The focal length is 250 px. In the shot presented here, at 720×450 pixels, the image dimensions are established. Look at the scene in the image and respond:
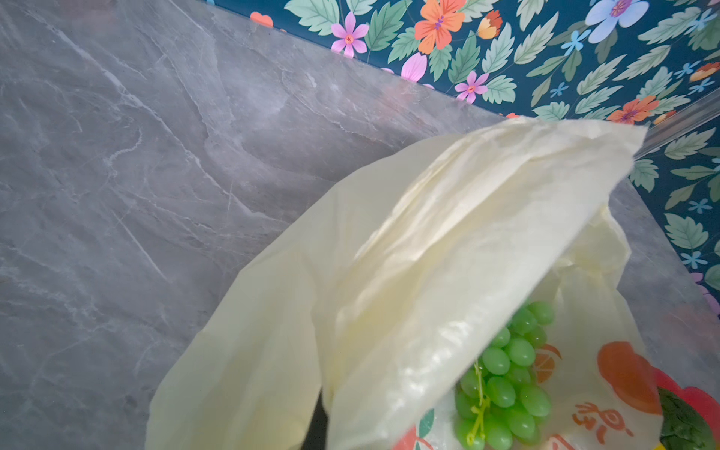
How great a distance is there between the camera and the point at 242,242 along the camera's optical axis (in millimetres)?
210

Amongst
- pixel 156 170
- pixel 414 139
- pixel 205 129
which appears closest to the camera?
pixel 156 170

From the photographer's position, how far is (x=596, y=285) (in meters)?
0.213

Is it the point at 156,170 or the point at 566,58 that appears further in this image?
the point at 566,58

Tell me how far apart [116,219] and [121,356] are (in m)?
0.091

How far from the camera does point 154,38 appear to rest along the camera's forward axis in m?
0.272

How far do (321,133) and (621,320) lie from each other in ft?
1.035

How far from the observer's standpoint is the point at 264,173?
246 mm

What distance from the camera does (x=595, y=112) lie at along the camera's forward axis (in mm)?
532

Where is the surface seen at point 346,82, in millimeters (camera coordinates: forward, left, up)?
(356, 1, 191)

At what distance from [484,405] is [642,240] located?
1.744ft

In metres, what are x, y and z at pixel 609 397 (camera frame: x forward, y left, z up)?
(0.185, -0.194, -0.117)

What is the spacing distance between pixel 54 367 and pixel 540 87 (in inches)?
27.99

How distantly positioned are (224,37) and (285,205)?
0.758ft

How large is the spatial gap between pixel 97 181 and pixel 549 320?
374 mm

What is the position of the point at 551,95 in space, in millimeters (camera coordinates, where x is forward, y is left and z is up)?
(495, -404, 242)

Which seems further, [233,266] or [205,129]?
[205,129]

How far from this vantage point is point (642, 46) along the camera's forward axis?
0.427m

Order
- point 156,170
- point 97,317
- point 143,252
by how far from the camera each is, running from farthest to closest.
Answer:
point 156,170 → point 143,252 → point 97,317

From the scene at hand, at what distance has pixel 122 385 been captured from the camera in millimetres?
149

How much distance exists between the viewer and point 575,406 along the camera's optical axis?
0.189 meters

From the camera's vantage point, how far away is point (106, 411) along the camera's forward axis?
0.142 m
